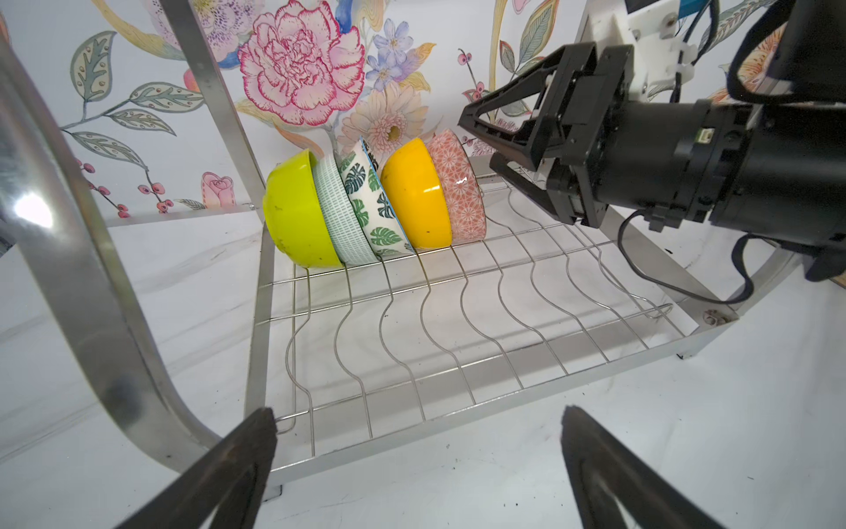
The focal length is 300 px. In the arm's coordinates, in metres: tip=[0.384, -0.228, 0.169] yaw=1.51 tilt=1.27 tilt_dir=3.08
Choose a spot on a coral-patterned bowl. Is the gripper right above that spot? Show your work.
Coral-patterned bowl: at (459, 186)
Spot straight below the gripper: (416, 515)
Offset right in the image ~ 0.040 m
Offset up in the image ~ 0.204 m
Image right, in the arm's axes = (cos(yaw), sin(yaw)) = (cos(1.51), sin(1.51)) = (0.061, 0.998)
Image up, in the arm's axes = (-sin(yaw), cos(yaw)) = (-0.998, 0.061)
Move = offset right * image right + offset up * image up = 0.040 * (0.061, 0.998) + 0.204 * (-0.998, 0.061) = (-0.201, 0.052) m
Target = tip + move = (0.384, -0.228) + (-0.201, 0.052) = (0.183, -0.176) m
Distance to move = sqrt((-0.201)**2 + 0.052**2) = 0.208 m
Lined up (within 0.02 m)? 0.208 >= 0.02, so no
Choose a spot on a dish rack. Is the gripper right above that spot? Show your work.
Dish rack: at (398, 362)
Spot straight below the gripper: (416, 515)
Offset right in the image ~ -0.016 m
Offset up in the image ~ 0.104 m
Image right, in the arm's axes = (cos(yaw), sin(yaw)) = (cos(1.51), sin(1.51)) = (0.061, 0.998)
Image up, in the arm's axes = (-sin(yaw), cos(yaw)) = (-0.998, 0.061)
Move = offset right * image right + offset up * image up = -0.016 * (0.061, 0.998) + 0.104 * (-0.998, 0.061) = (-0.105, -0.010) m
Target = tip + move = (0.384, -0.228) + (-0.105, -0.010) = (0.279, -0.238) m
Distance to move = sqrt((-0.105)**2 + (-0.010)**2) = 0.105 m
Lined up (within 0.02 m)? 0.105 >= 0.02, so no
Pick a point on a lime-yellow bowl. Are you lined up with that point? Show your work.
Lime-yellow bowl: at (298, 230)
Spot straight below the gripper: (416, 515)
Offset right in the image ~ -0.099 m
Offset up in the image ~ 0.164 m
Image right, in the arm's axes = (cos(yaw), sin(yaw)) = (cos(1.51), sin(1.51)) = (0.061, 0.998)
Image up, in the arm's axes = (-sin(yaw), cos(yaw)) = (-0.998, 0.061)
Move = offset right * image right + offset up * image up = -0.099 * (0.061, 0.998) + 0.164 * (-0.998, 0.061) = (-0.170, -0.089) m
Target = tip + move = (0.384, -0.228) + (-0.170, -0.089) = (0.214, -0.317) m
Distance to move = sqrt((-0.170)**2 + (-0.089)**2) = 0.192 m
Lined up (within 0.02 m)? 0.192 >= 0.02, so no
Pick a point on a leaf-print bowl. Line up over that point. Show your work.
Leaf-print bowl: at (357, 168)
Spot straight below the gripper: (416, 515)
Offset right in the image ~ -0.051 m
Offset up in the image ~ 0.204 m
Image right, in the arm's axes = (cos(yaw), sin(yaw)) = (cos(1.51), sin(1.51)) = (0.061, 0.998)
Image up, in the arm's axes = (-sin(yaw), cos(yaw)) = (-0.998, 0.061)
Move = offset right * image right + offset up * image up = -0.051 * (0.061, 0.998) + 0.204 * (-0.998, 0.061) = (-0.207, -0.038) m
Target = tip + move = (0.384, -0.228) + (-0.207, -0.038) = (0.177, -0.266) m
Distance to move = sqrt((-0.207)**2 + (-0.038)**2) = 0.210 m
Lined up before moving (within 0.02 m)? 0.210 >= 0.02, so no
